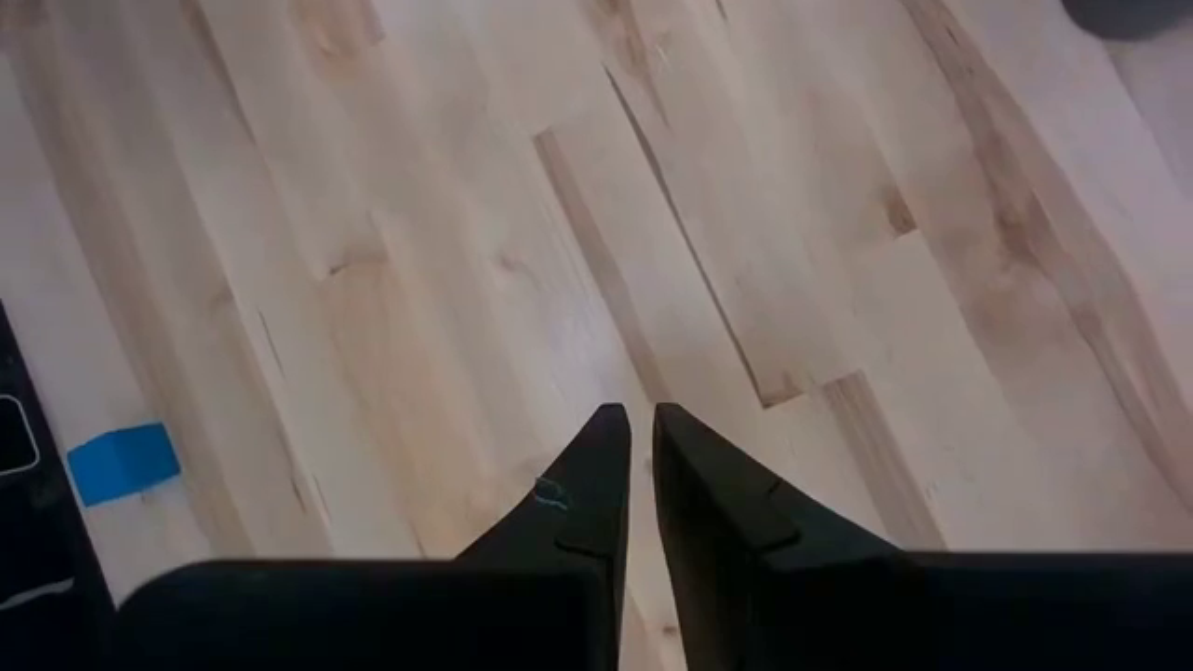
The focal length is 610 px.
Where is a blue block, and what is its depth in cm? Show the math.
Position in the image: (122, 463)
Opposite edges: (112, 433), (133, 493)
Apparent span = sqrt((133 - 112)**2 + (493 - 433)**2) = 64 px
Physical span ~ 3.1 cm
Distance from the camera = focal length * physical span / apparent span = 610 * 3.1 / 64 = 29.5 cm
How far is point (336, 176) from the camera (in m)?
0.300
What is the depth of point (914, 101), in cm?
24.6
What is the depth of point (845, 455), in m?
0.253
